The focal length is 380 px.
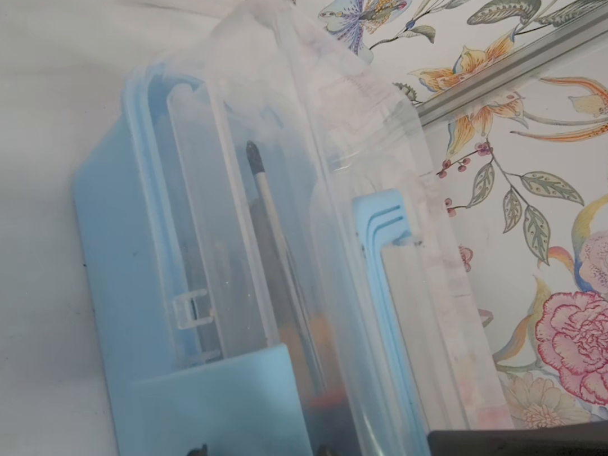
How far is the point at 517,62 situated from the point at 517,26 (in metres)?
0.072

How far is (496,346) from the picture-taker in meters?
0.657

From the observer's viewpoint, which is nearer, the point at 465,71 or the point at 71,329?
the point at 71,329

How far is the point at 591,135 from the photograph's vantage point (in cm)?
62.4

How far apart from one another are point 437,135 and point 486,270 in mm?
246

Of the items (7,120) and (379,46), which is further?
(379,46)

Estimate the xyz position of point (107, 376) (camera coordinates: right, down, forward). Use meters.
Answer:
(-0.088, 0.062, 0.156)

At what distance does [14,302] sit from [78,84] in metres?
0.114

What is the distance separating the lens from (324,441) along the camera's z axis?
0.107 metres

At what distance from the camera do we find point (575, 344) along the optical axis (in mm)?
603

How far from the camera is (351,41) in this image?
0.538 meters

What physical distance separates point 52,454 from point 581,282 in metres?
0.697

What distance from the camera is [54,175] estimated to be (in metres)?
0.169

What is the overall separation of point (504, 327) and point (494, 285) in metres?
0.065

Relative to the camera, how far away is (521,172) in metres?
0.669

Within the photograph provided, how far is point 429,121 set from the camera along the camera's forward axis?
2.462ft

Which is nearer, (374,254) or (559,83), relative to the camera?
(374,254)

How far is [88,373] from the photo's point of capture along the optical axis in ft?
0.506

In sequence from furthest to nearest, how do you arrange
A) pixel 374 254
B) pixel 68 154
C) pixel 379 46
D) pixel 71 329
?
pixel 379 46
pixel 68 154
pixel 71 329
pixel 374 254

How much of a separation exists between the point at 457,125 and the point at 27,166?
0.711 m

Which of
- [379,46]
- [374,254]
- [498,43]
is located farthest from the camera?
[498,43]

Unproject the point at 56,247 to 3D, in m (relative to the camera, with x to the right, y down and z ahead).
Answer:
(-0.112, 0.008, 0.160)

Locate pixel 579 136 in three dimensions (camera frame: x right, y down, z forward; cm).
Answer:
(41.2, -12.6, 63.3)
